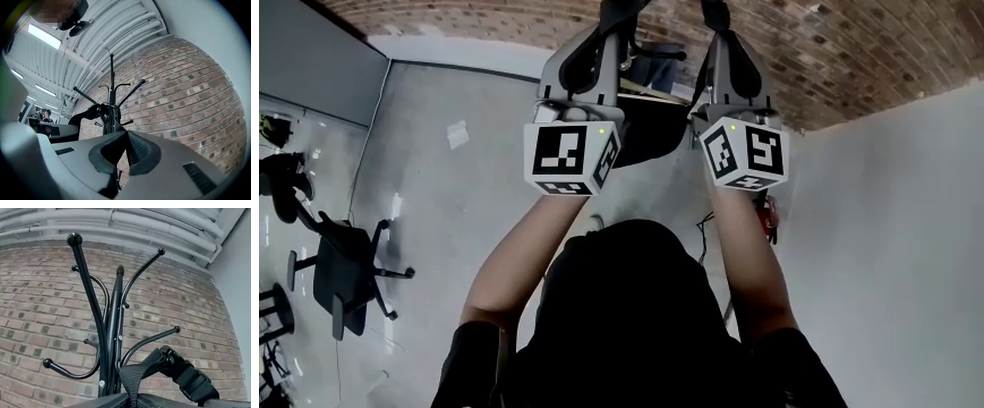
**Question:** How far off is the spot at pixel (194, 252) from whoever took this picture? Use a full sentence.
**Answer:** The spot at pixel (194, 252) lies at roughly 41.2 inches from the camera.

**Question:** Compute the depth of the spot at pixel (213, 277) in camera coordinates. Use a full sentence.
**Answer:** The camera is separated from the spot at pixel (213, 277) by 46.7 inches.

**Question:** Length of the straight line joining the spot at pixel (133, 264) and the spot at pixel (65, 234)? Use a full sentence.
**Answer:** A straight line from the spot at pixel (133, 264) to the spot at pixel (65, 234) would be 31.5 inches long.

**Question:** So how far is the spot at pixel (206, 299) from the spot at pixel (92, 232)? Use a full sentence.
**Answer:** The vector from the spot at pixel (206, 299) to the spot at pixel (92, 232) has a length of 46.4 inches.

